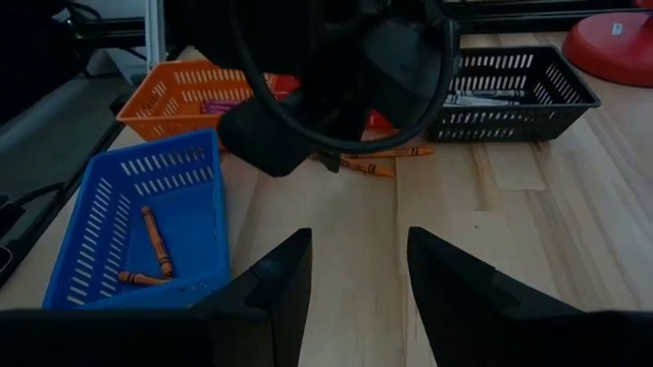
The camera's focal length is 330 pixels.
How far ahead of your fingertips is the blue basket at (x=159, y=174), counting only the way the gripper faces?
206 mm
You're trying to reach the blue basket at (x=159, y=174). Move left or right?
left
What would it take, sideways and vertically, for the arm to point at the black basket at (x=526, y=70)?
214 mm to the right / 45 mm up
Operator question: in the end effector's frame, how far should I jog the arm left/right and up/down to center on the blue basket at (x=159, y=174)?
175 mm to the left / 48 mm down
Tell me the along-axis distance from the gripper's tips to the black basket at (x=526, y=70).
301 mm
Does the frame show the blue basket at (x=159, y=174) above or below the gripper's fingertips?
above
